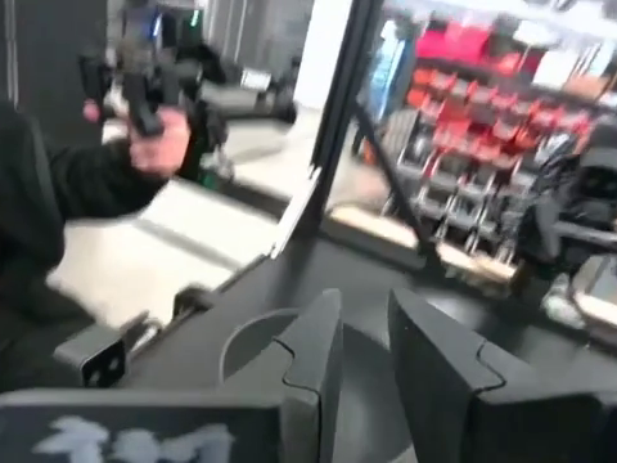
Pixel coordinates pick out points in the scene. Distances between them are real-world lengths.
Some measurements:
Next, the distance between the spot at pixel x=324, y=369 and the spot at pixel x=369, y=346.

~0.30 metres

Next, the distance between the spot at pixel x=420, y=39 and the spot at pixel x=309, y=41.

~3.13 metres

Next, the distance between the spot at pixel x=205, y=380 and the spot at pixel x=433, y=219.

~2.04 metres

Under 3.1 metres from the camera, the spot at pixel x=293, y=26? Reply YES or NO.

NO

what is distance of the spot at pixel x=324, y=369 to the camera

~0.06 metres

please estimate depth for the spot at pixel x=420, y=39

~2.07 metres

Is the spot at pixel x=205, y=380 farther from the camera than the spot at pixel x=433, y=219, or is it the other way around?

the spot at pixel x=433, y=219

Estimate the camera's range to the spot at pixel x=369, y=346.

~0.35 metres

